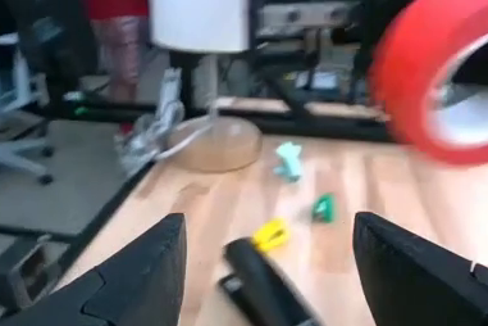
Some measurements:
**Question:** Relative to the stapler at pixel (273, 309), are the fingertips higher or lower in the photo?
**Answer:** The fingertips are higher in the photo.

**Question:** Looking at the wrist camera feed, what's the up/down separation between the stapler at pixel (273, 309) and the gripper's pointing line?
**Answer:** In the tool frame, the up-or-down offset from the tool line to the stapler at pixel (273, 309) is 0.156 metres down.

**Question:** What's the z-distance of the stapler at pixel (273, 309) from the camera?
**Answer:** Relative to the camera, the stapler at pixel (273, 309) sits at a depth of 0.314 metres.

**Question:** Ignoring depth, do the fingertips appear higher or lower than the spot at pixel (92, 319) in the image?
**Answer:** The fingertips are higher in the image.

